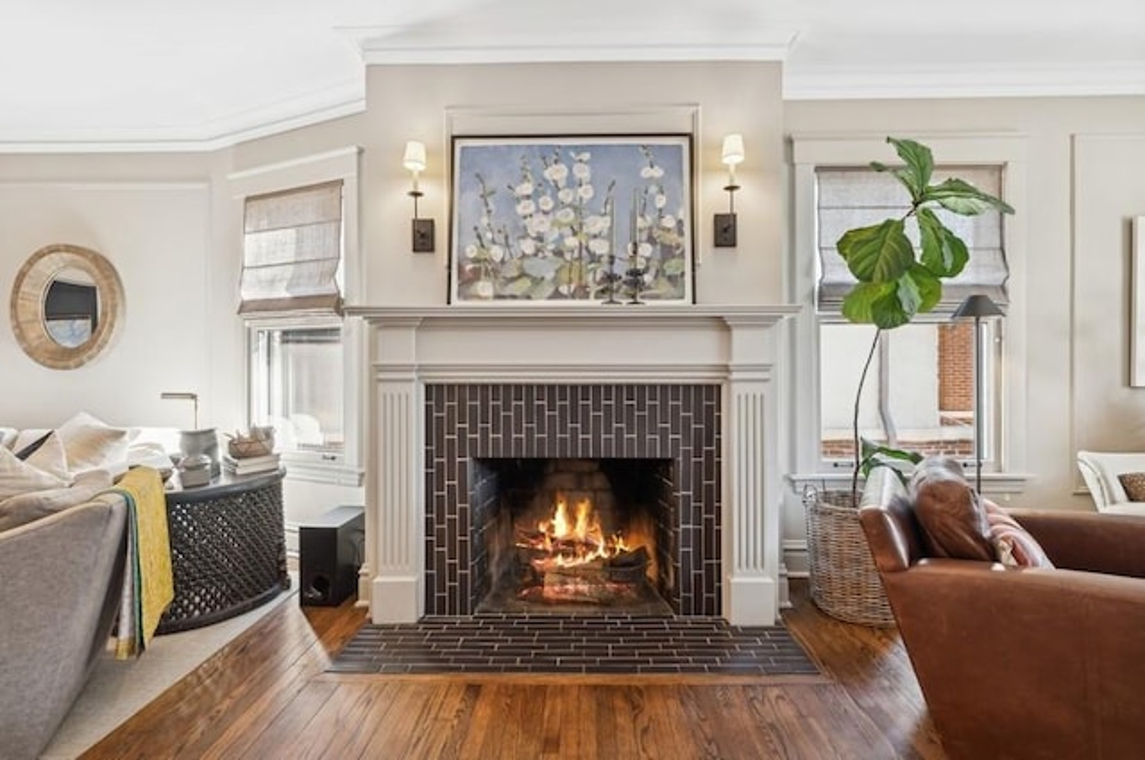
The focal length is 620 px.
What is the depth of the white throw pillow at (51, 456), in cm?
237.1
